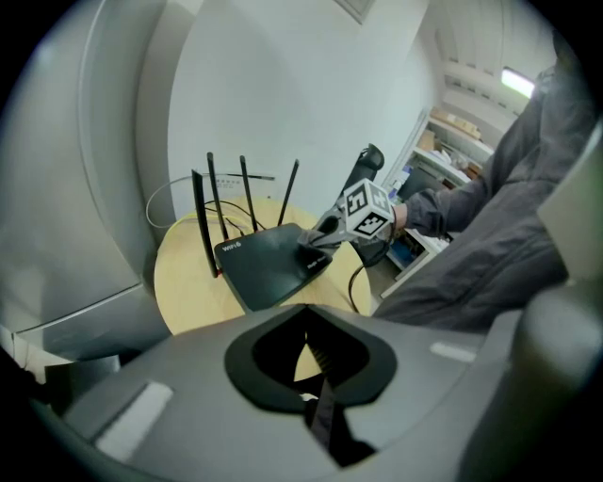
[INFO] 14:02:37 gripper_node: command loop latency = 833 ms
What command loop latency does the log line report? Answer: The log line reports a command loop latency of 833 ms.
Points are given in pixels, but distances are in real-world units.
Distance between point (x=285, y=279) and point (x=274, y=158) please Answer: approx. 19.3 inches
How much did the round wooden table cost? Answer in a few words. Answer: Can't tell from the photo.
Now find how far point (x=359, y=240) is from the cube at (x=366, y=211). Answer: approx. 3.4 inches
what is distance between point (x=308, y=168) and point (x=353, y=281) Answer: approx. 21.7 inches
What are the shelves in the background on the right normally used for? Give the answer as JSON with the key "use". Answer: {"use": "storing items"}
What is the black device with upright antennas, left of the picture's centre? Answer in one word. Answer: Router
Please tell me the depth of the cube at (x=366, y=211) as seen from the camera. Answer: approx. 8.8 inches
